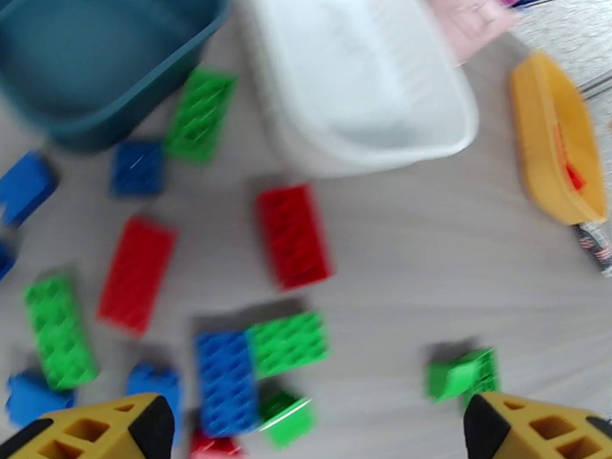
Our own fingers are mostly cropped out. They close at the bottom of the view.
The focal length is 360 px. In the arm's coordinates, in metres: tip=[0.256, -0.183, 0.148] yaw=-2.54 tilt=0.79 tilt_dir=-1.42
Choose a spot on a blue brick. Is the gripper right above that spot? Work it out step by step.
Blue brick: pixel (227, 388)
Where the gripper would land: (225, 374)
Offset right in the picture ~ 0.002 m
Offset up in the picture ~ -0.010 m
Picture right, in the arm's axes = (cos(yaw), sin(yaw)) = (cos(-2.54), sin(-2.54)) = (-0.824, -0.566)
Picture up, in the arm's axes = (-sin(yaw), cos(yaw)) = (0.566, -0.824)
Move = offset right * picture right + offset up * picture up = 0.002 * (-0.824, -0.566) + (-0.010) * (0.566, -0.824) = (-0.007, 0.007) m
Target = tip + move = (0.256, -0.183) + (-0.007, 0.007) = (0.249, -0.176) m
Length of the move = sqrt((-0.007)**2 + 0.007**2) = 0.010 m
Lined up (within 0.02 m)? 0.010 < 0.02, so yes
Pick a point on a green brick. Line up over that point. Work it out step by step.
Green brick: pixel (68, 363)
Where the gripper would land: (225, 374)
Offset right in the picture ~ -0.096 m
Offset up in the picture ~ 0.000 m
Picture right, in the arm's axes = (cos(yaw), sin(yaw)) = (cos(-2.54), sin(-2.54)) = (-0.824, -0.566)
Picture up, in the arm's axes = (-sin(yaw), cos(yaw)) = (0.566, -0.824)
Move = offset right * picture right + offset up * picture up = -0.096 * (-0.824, -0.566) + 0.000 * (0.566, -0.824) = (0.079, 0.054) m
Target = tip + move = (0.256, -0.183) + (0.079, 0.054) = (0.335, -0.129) m
Length of the move = sqrt(0.079**2 + 0.054**2) = 0.096 m
Already lined up (within 0.02 m)? 0.096 >= 0.02, so no
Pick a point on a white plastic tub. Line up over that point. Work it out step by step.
White plastic tub: pixel (364, 90)
Where the gripper would land: (225, 374)
Offset right in the picture ~ 0.113 m
Offset up in the picture ~ 0.233 m
Picture right, in the arm's axes = (cos(yaw), sin(yaw)) = (cos(-2.54), sin(-2.54)) = (-0.824, -0.566)
Picture up, in the arm's axes = (-sin(yaw), cos(yaw)) = (0.566, -0.824)
Move = offset right * picture right + offset up * picture up = 0.113 * (-0.824, -0.566) + 0.233 * (0.566, -0.824) = (0.039, -0.256) m
Target = tip + move = (0.256, -0.183) + (0.039, -0.256) = (0.295, -0.439) m
Length of the move = sqrt(0.039**2 + (-0.256)**2) = 0.259 m
Already lined up (within 0.02 m)? 0.259 >= 0.02, so no
